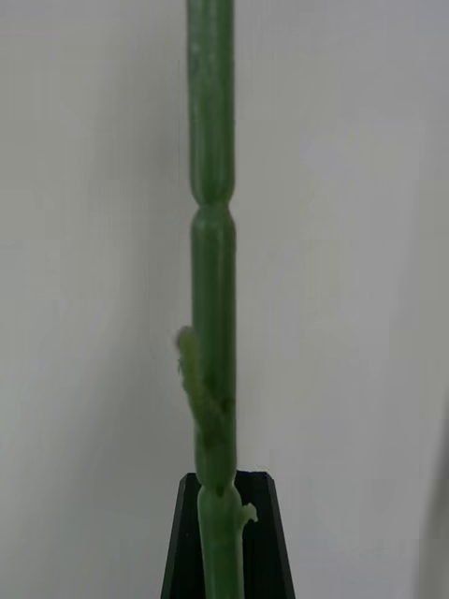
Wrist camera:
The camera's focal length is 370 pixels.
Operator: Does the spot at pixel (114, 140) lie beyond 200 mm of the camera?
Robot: Yes.
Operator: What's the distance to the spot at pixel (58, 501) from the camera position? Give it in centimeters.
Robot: Approximately 32.5 cm.
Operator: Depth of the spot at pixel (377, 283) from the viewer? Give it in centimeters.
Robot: Approximately 25.2 cm.
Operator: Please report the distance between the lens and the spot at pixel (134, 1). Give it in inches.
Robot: Approximately 11.6 in.
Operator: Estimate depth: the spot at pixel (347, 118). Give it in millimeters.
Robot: Approximately 255 mm.
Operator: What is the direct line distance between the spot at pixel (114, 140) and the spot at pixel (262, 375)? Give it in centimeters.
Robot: Approximately 22.4 cm.
